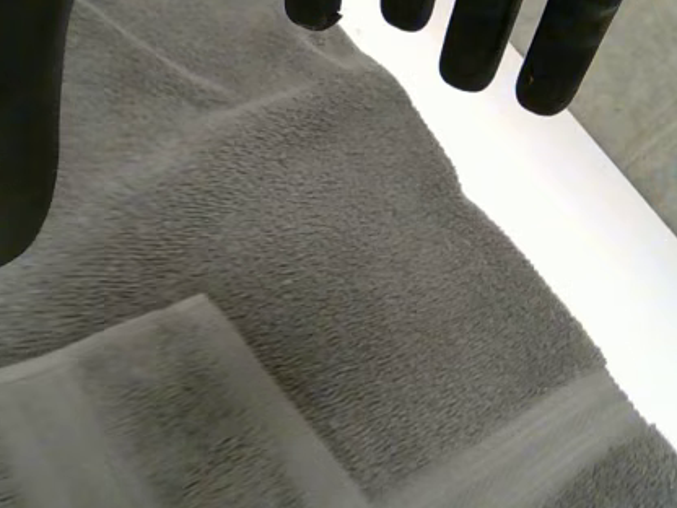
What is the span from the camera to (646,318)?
53.5cm

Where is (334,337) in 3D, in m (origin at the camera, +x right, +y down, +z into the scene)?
(-0.002, 0.038, 0.300)

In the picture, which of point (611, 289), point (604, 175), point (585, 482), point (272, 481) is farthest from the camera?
point (604, 175)

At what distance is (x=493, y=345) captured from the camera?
33.7cm

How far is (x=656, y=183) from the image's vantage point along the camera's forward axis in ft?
2.178

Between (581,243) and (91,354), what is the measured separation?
1.413 ft

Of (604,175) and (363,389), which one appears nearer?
(363,389)

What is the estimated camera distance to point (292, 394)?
0.274 metres

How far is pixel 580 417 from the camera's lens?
12.83 inches

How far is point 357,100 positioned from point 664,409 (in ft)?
1.037

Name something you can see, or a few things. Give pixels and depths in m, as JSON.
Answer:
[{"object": "towel", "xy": [282, 235], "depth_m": 0.319}]

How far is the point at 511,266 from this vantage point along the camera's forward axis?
37.6 cm

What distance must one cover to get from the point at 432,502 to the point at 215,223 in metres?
0.154

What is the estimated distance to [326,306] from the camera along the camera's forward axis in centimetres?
30.7

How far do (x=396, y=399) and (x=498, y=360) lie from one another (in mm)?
67

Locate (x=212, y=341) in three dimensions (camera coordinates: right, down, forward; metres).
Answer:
(-0.053, 0.036, 0.270)

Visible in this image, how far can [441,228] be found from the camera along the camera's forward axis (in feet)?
1.222

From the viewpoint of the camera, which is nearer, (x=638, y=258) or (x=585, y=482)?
(x=585, y=482)
